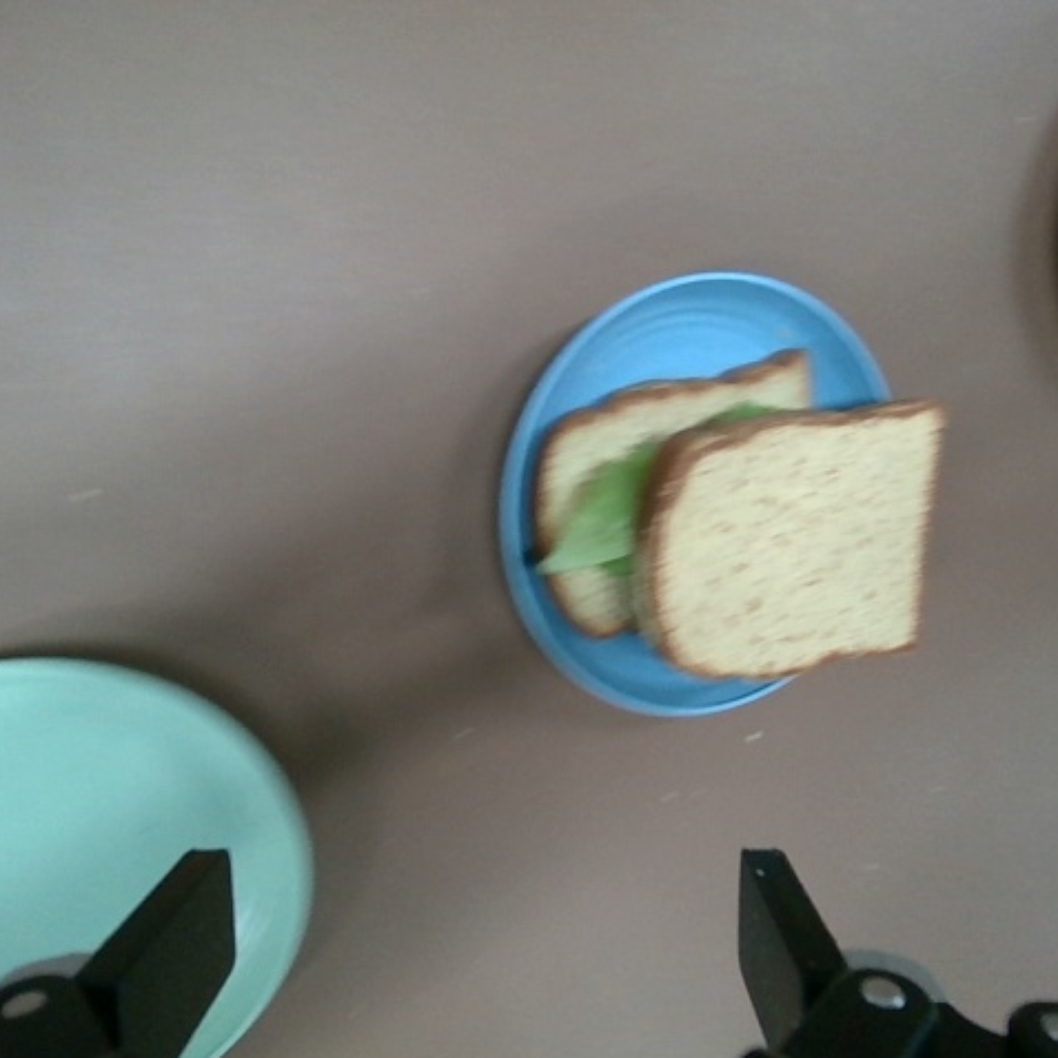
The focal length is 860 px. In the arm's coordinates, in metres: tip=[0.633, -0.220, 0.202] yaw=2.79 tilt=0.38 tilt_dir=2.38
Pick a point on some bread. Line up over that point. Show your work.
Bread: at (781, 553)
Where the gripper would land: (342, 581)
Error right in the picture ~ 0.172 m
Error up in the picture ~ 0.008 m
Picture right, in the arm's axes = (cos(yaw), sin(yaw)) = (cos(2.79), sin(2.79)) = (-0.939, 0.344)
Picture up, in the arm's axes = (-sin(yaw), cos(yaw)) = (-0.344, -0.939)
Move = error right * picture right + error up * picture up = 0.172 * (-0.939, 0.344) + 0.008 * (-0.344, -0.939) = (-0.164, 0.052) m
New position = tip + move = (0.633, -0.220) + (-0.164, 0.052) = (0.469, -0.168) m
Distance to move = sqrt((-0.164)**2 + 0.052**2) = 0.172 m
Lined up to begin with (within 0.02 m)? 0.172 >= 0.02, so no
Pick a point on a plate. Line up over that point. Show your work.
Plate: at (702, 322)
Where the gripper would land: (342, 581)
Error right in the picture ~ 0.167 m
Error up in the picture ~ 0.102 m
Picture right, in the arm's axes = (cos(yaw), sin(yaw)) = (cos(2.79), sin(2.79)) = (-0.939, 0.344)
Picture up, in the arm's axes = (-sin(yaw), cos(yaw)) = (-0.344, -0.939)
Move = error right * picture right + error up * picture up = 0.167 * (-0.939, 0.344) + 0.102 * (-0.344, -0.939) = (-0.192, -0.038) m
New position = tip + move = (0.633, -0.220) + (-0.192, -0.038) = (0.441, -0.258) m
Distance to move = sqrt((-0.192)**2 + (-0.038)**2) = 0.196 m
Lined up to begin with (within 0.02 m)? 0.196 >= 0.02, so no
